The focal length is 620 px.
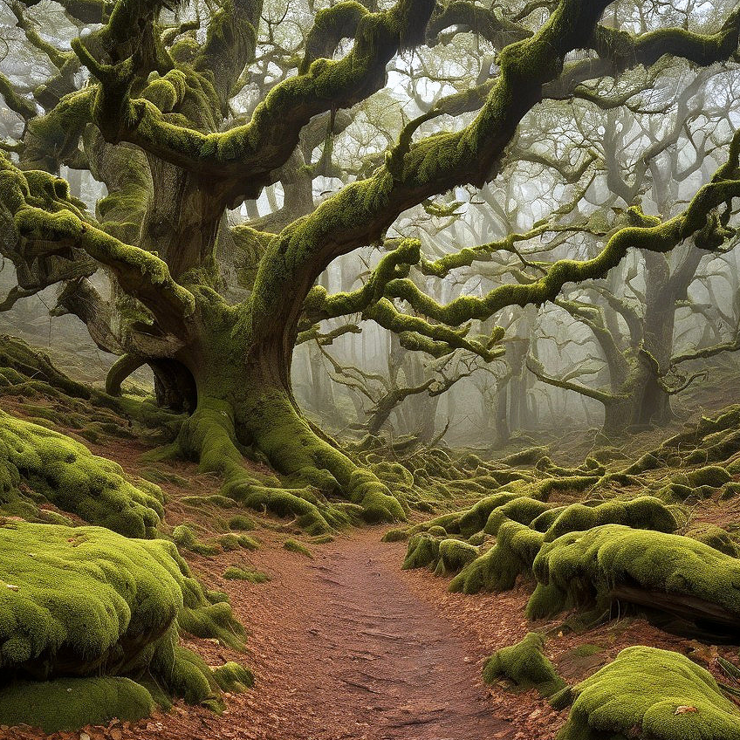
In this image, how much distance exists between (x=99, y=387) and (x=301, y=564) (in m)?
17.7

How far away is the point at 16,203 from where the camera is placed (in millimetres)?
9994

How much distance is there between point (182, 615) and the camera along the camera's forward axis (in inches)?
184

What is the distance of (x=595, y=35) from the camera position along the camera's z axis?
398 inches

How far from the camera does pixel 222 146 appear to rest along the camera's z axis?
39.0 ft

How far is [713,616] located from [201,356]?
11111 mm

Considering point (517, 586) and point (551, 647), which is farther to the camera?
point (517, 586)

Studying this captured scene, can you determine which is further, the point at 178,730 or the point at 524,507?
the point at 524,507

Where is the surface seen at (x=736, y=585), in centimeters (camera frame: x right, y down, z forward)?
(252, 148, 422)

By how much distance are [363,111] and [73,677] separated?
73.9 feet

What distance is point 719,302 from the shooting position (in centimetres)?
4696

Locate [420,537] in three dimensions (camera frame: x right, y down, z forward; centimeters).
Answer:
(75, 248, 916)

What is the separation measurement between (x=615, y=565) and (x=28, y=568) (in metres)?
3.92

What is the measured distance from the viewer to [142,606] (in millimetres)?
3497

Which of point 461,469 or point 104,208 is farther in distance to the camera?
point 461,469

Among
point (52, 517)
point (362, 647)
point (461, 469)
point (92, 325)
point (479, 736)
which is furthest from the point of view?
point (461, 469)

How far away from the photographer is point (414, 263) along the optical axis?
11970mm

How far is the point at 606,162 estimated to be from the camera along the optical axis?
2242cm

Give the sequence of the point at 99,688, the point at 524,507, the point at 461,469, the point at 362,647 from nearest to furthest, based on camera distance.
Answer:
the point at 99,688
the point at 362,647
the point at 524,507
the point at 461,469

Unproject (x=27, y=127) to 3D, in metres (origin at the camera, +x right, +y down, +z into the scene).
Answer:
(-8.04, -5.69, 14.66)

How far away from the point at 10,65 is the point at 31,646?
3002 centimetres

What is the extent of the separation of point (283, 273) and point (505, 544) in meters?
7.62

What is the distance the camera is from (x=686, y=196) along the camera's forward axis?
41.6m
